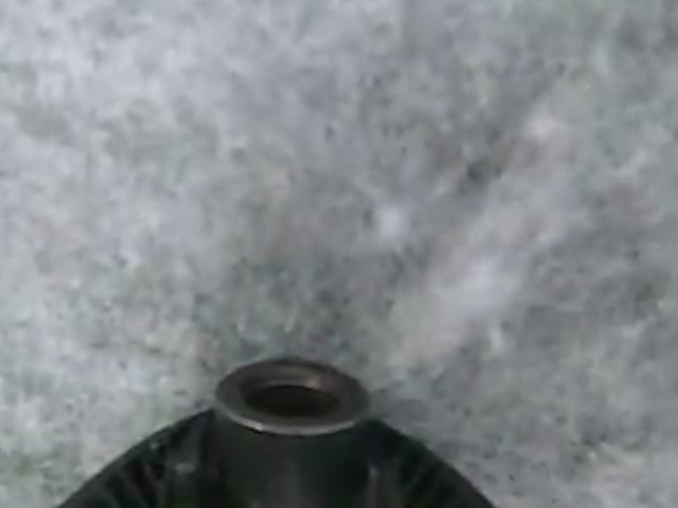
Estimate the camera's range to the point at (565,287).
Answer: 11 cm.
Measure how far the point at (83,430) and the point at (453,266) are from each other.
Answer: 5 cm.
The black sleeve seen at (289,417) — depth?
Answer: 10 cm.
